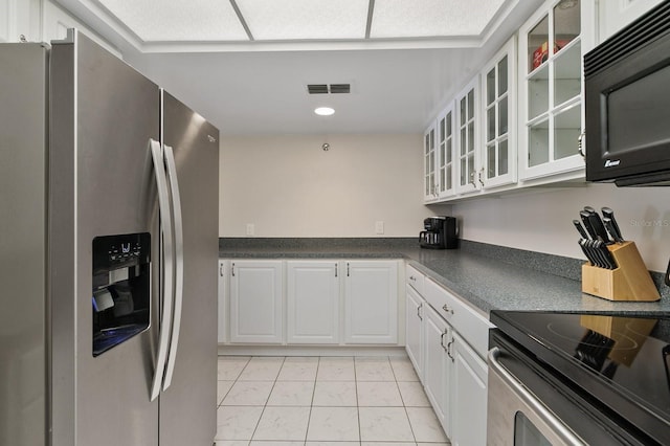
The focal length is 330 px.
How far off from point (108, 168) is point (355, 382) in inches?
86.3

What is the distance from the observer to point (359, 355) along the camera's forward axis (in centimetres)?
295

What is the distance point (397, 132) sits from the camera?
3.34m

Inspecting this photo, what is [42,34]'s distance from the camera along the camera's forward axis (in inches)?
48.4

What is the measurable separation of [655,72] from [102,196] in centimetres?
133

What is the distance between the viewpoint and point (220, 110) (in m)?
2.64

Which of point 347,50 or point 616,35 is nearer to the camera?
point 616,35

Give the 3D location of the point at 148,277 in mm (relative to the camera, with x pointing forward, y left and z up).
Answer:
(1006, 566, -166)

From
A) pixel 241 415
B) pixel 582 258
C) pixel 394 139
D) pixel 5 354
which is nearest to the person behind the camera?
pixel 5 354

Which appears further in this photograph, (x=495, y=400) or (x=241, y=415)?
(x=241, y=415)

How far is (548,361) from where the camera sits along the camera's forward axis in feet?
2.47

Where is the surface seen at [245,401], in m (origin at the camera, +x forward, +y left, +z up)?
(2.19, 0.59, -1.18)

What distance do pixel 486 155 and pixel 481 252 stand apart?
3.12 ft

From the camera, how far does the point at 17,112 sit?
74 cm

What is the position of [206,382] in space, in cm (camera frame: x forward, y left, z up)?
(150, 58, -72)

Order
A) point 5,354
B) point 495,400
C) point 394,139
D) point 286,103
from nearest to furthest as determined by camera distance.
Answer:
point 5,354
point 495,400
point 286,103
point 394,139

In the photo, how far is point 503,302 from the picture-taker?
1162mm

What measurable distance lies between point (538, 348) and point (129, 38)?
2.09m

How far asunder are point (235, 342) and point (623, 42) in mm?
2995

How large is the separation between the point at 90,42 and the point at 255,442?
189 cm

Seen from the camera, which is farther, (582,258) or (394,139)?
(394,139)

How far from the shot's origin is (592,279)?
1.26m

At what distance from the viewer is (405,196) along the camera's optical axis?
11.2 ft
